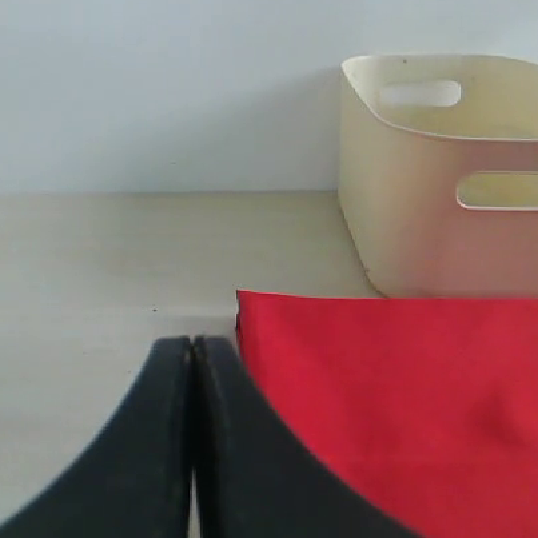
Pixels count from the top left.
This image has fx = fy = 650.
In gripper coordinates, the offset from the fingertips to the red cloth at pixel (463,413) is 16.2 cm to the right, 17.8 cm down and 22.4 cm forward.
